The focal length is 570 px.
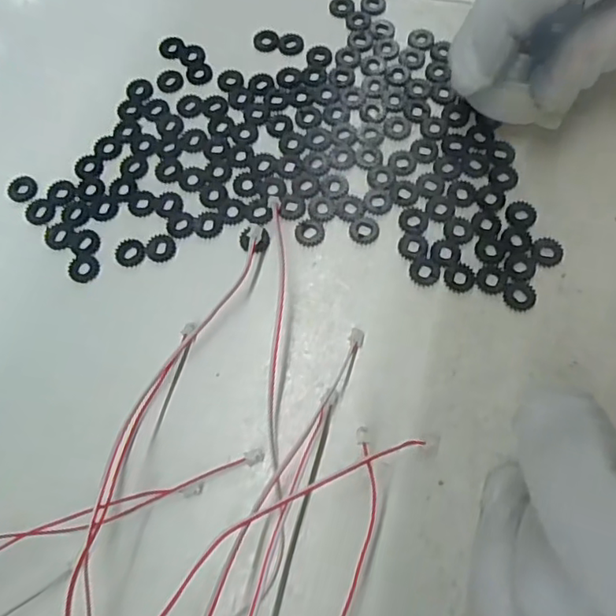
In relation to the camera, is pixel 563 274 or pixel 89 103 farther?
pixel 89 103

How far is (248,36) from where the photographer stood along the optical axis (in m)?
0.236

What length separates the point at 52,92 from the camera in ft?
0.780

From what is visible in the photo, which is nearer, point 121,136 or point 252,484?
point 252,484

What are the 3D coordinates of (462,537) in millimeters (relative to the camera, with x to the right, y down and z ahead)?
(46, 68, 175)

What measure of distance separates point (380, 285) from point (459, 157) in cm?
6.1

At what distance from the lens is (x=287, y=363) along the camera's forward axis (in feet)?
0.643

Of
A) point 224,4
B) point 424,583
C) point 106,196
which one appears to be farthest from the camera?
point 224,4

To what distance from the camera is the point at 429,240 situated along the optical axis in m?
0.204

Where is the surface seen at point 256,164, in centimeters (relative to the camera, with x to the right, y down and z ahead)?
(-2.0, -5.6, 21.9)

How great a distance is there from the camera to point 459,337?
0.193 meters

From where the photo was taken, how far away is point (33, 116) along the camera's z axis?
23.5cm

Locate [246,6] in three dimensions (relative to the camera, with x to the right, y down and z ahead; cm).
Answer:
(-2.7, -13.2, 24.3)

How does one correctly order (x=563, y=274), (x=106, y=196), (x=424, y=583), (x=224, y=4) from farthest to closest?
(x=224, y=4) → (x=106, y=196) → (x=563, y=274) → (x=424, y=583)

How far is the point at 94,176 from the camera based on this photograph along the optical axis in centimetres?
22.2

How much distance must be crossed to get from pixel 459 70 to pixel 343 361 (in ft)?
0.359

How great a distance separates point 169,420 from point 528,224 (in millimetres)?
141

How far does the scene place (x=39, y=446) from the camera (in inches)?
7.54

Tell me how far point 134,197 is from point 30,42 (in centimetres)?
9.6

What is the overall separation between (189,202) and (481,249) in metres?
0.109

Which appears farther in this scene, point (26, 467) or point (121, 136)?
point (121, 136)

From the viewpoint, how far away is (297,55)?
0.233 metres

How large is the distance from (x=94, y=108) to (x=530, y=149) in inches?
6.87
